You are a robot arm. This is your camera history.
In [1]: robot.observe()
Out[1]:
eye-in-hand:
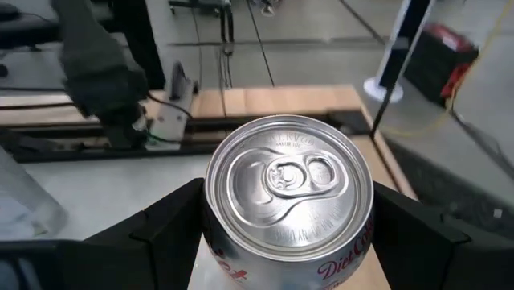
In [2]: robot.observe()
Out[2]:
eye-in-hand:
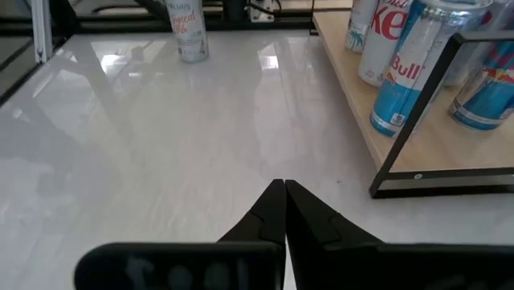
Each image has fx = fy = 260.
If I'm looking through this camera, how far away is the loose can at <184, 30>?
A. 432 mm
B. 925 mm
A.
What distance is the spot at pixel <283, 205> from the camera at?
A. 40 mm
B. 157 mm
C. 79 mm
C.
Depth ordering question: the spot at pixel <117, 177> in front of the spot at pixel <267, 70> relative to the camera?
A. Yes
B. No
A.
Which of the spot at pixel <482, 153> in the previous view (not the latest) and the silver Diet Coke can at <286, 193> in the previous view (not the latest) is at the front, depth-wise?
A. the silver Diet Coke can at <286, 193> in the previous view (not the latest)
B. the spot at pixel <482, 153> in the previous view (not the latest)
A.
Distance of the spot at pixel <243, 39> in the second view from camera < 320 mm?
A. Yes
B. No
B.
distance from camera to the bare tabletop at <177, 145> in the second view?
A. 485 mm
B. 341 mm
B.
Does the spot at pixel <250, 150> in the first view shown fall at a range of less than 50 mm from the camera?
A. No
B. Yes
A.
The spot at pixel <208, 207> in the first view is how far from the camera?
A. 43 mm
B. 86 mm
B.
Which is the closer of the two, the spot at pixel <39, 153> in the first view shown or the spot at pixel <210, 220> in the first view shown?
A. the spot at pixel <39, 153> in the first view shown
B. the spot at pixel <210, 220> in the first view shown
B.
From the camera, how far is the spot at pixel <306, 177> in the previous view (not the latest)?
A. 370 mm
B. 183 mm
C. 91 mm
C.
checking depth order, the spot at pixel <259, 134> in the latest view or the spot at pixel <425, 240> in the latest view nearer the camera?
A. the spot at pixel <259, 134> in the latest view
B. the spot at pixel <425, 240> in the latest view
B.
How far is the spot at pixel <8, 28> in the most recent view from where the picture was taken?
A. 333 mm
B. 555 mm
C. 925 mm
B.
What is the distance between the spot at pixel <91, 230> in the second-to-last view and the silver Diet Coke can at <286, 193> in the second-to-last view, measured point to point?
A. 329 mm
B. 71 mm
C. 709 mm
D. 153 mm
A.
